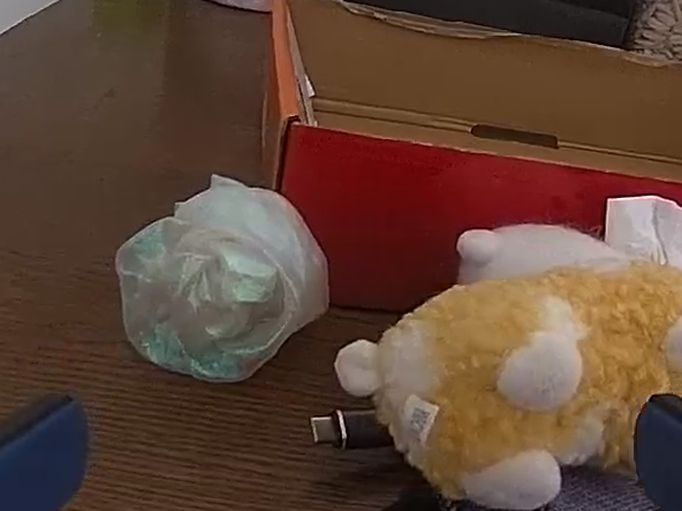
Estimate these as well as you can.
(1) Which way must the open red cardboard box at (451,214) move to reach the bundled plastic bag at (226,283), left or right?
[A] left
[B] right
Solution: [A] left
(2) is the bundled plastic bag at (226,283) narrow enough for a gripper opening of 5.6 in?
[A] No
[B] Yes
Solution: [B] Yes
